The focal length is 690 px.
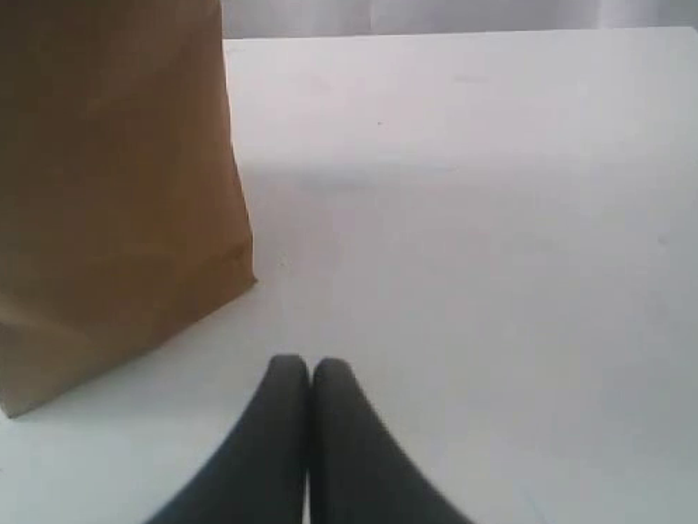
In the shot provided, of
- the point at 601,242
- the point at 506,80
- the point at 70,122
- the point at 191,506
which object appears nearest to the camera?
the point at 191,506

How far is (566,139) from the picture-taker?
51.5 centimetres

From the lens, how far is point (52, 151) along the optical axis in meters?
0.26

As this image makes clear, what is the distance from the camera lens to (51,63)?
0.24 meters

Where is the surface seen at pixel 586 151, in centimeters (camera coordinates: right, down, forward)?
(16.7, -7.9, 50.0)

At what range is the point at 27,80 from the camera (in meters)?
0.24

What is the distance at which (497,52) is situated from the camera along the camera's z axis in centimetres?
66.2

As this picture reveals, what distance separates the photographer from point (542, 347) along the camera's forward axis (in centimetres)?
35.5

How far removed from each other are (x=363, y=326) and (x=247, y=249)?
3.10 inches

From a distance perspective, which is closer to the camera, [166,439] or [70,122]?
[70,122]

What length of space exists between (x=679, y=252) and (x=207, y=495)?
384 mm

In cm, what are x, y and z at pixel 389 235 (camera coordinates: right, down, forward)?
(2.6, -1.7, 43.7)

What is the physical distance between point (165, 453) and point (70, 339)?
0.224 feet

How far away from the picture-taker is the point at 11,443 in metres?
0.32

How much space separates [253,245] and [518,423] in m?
0.20

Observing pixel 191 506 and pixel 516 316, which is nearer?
pixel 191 506

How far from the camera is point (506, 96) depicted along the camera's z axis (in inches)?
23.09

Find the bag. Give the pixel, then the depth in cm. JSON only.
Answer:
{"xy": [58, 156], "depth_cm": 26.5}
